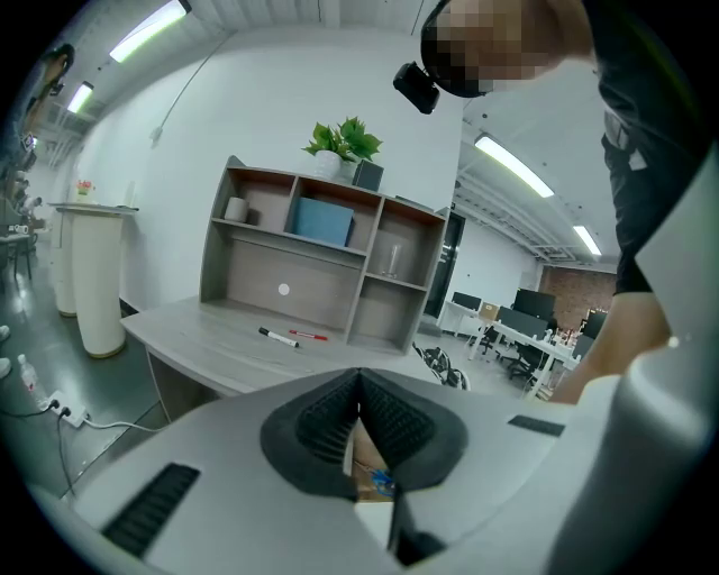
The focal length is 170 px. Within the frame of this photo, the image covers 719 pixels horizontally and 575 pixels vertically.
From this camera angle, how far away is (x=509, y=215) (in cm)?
260.0

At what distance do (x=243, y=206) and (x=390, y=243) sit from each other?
23.93 inches

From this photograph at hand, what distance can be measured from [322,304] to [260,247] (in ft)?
1.214

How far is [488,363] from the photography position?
240.3cm

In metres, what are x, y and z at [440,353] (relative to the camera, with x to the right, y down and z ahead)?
(0.797, 0.636, 1.457)

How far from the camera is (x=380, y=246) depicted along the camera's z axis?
2.284ft

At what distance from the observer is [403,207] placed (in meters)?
0.569

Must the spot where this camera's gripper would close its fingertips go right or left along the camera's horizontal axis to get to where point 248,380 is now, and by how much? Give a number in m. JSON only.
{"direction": "left", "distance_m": 0.242}

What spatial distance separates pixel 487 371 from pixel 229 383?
315.7 centimetres

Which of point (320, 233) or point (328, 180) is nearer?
point (328, 180)

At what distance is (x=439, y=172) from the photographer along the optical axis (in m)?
0.655

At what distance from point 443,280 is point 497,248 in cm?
165.2

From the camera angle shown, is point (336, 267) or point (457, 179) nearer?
point (336, 267)

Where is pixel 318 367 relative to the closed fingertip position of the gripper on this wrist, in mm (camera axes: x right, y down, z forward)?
(-113, 167, 317)

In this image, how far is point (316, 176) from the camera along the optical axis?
50.9 cm

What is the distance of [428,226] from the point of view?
67.2cm

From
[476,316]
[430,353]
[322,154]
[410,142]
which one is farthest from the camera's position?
[476,316]

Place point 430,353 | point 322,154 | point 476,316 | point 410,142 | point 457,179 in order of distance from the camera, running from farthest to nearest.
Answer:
point 476,316, point 457,179, point 430,353, point 410,142, point 322,154

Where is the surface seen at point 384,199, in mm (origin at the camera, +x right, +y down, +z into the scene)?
(95, -303, 543)

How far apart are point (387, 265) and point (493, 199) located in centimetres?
301.5

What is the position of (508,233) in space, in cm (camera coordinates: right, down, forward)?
(345.6, -123.0, 302.0)

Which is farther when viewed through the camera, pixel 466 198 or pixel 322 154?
pixel 466 198

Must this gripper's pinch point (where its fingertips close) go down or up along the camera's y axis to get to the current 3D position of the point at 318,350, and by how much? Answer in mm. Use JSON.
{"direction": "down", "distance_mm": 151}

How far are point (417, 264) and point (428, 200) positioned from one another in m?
0.295

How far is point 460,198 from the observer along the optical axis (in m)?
2.885

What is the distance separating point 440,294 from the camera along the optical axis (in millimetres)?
3434

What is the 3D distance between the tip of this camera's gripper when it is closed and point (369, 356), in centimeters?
49.2
